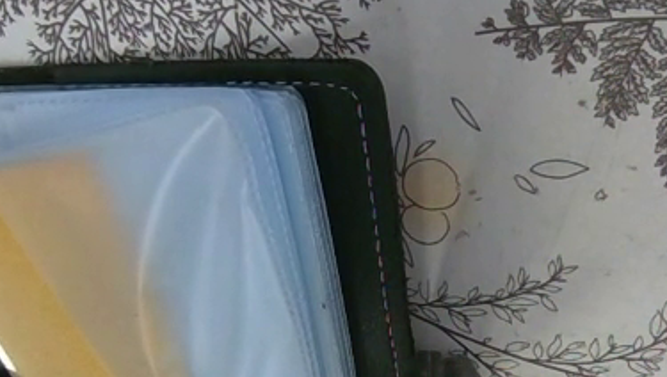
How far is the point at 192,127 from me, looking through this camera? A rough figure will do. 13 centimeters
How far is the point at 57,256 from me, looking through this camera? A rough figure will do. 15 centimeters
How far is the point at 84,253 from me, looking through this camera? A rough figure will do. 14 centimeters
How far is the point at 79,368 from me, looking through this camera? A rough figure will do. 15 centimeters
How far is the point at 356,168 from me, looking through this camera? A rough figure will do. 13 centimeters
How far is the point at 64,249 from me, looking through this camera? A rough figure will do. 15 centimeters
